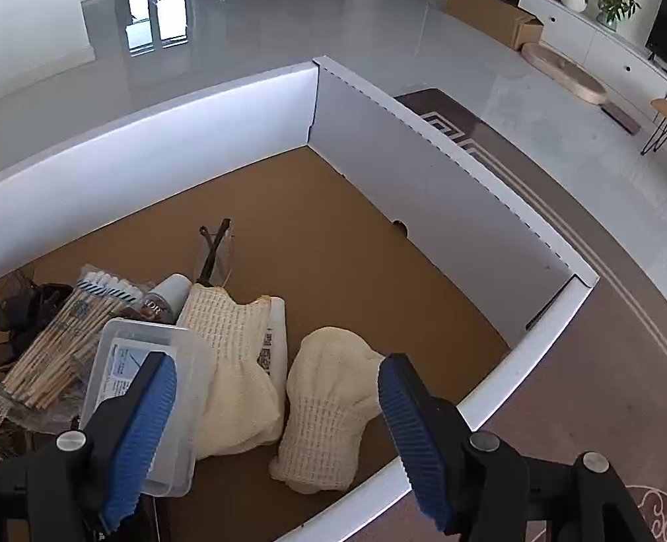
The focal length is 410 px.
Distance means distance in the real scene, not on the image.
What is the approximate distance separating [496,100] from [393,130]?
5.827 ft

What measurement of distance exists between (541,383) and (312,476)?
20.0 centimetres

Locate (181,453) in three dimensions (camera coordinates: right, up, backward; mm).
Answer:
(-72, -91, -175)

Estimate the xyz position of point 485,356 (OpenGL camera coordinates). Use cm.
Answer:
(12.2, -6.8, -30.3)

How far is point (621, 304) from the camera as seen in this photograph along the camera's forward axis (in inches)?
14.01

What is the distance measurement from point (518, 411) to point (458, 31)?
8.918ft

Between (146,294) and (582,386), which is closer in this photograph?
(146,294)

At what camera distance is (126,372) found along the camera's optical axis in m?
0.183

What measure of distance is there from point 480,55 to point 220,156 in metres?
2.302

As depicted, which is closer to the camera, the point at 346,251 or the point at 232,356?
the point at 232,356

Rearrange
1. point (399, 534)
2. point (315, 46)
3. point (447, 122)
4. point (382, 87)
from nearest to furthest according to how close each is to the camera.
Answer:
point (399, 534) → point (447, 122) → point (382, 87) → point (315, 46)

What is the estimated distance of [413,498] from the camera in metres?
0.232

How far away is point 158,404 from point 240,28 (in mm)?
2321

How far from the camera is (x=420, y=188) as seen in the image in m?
0.322

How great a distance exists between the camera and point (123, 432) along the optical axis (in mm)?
73

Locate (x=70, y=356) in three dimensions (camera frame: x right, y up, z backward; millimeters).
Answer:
(-166, -57, -215)

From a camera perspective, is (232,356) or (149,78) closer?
(232,356)

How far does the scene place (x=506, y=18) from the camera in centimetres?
205.3

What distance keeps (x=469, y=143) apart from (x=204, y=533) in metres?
0.486

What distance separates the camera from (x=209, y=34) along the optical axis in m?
1.824

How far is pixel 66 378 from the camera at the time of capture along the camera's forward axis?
205 mm

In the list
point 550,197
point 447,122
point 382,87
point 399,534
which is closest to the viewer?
point 399,534

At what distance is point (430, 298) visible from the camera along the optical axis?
328 millimetres
